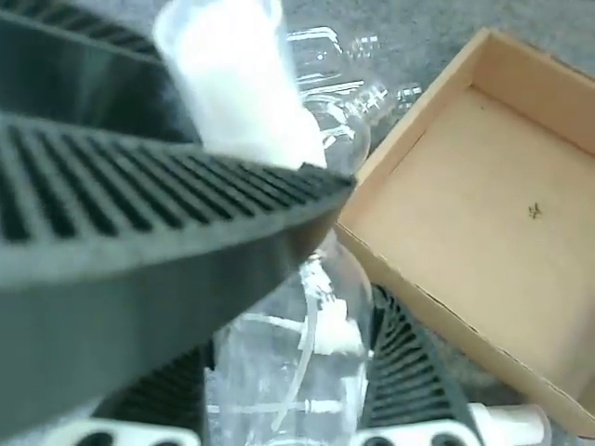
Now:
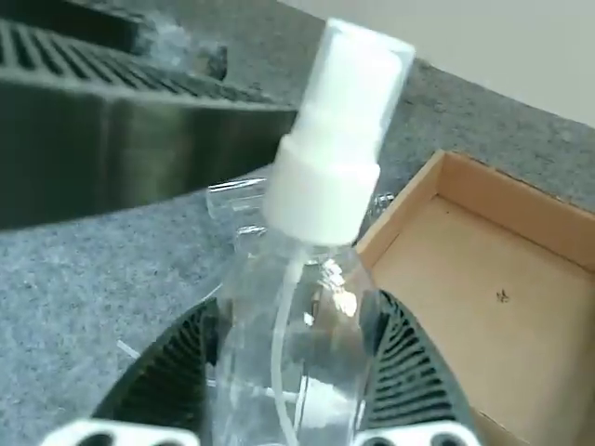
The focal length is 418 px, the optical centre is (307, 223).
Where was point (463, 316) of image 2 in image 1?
[488, 233]
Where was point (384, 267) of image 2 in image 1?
[402, 175]
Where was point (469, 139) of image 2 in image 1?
[517, 13]
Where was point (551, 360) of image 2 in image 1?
[582, 285]
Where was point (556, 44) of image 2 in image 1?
out of view
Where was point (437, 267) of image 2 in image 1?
[464, 175]
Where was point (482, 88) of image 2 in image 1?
out of view
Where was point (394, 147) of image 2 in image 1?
[425, 21]
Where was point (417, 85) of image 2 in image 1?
out of view
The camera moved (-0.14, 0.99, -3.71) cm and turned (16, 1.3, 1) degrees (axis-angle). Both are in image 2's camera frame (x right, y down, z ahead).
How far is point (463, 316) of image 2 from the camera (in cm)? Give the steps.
Same point in image 1: (488, 233)
Lens distortion: small
With the camera's turn undone = (488, 233) rotated by (-16, -1.3, -1) degrees = (486, 350)
Parallax in y = 350 - 316 = 34 px
Pixels from centre = 350 - 223 = 127 px
Depth = (focal length × move down - pixels from centre × move ahead) / parallax = (418 × 0.99 - 127 × (-3.71)) / 34 = (413.82 - (-471.17)) / 34 = 884.99 / 34 = 26.0 cm
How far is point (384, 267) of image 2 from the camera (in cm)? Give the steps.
Same point in image 1: (402, 175)
Lens distortion: small
With the camera's turn undone = (402, 175) rotated by (-16, -1.3, -1) degrees = (393, 291)
Parallax in y = 291 - 267 = 24 px
Pixels from centre = 291 - 223 = 68 px
Depth = (focal length × move down - pixels from centre × move ahead) / parallax = (418 × 0.99 - 68 × (-3.71)) / 24 = (413.82 - (-252.28)) / 24 = 666.1 / 24 = 27.8 cm
